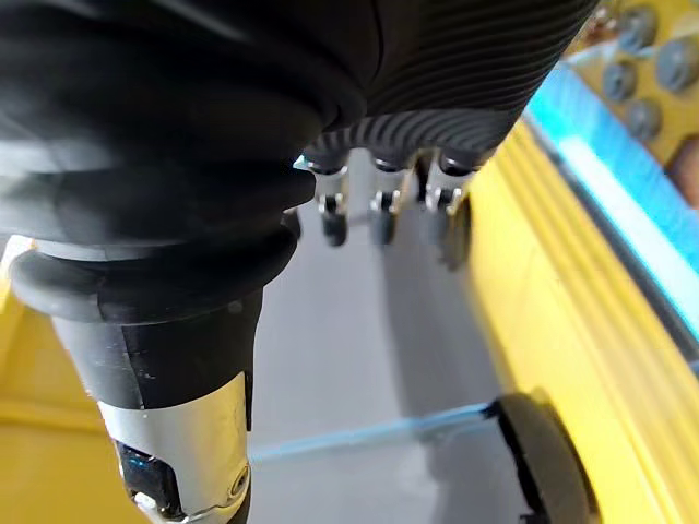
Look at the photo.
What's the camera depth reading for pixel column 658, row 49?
52.1 cm
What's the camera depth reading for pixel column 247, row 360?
8.7 cm
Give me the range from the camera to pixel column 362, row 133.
8.7 cm
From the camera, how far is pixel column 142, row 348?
6.8 cm
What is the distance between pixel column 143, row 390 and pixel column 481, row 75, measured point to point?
10.3 cm
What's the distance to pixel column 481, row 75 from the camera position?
6.9 cm
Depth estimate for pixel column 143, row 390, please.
7.6 cm
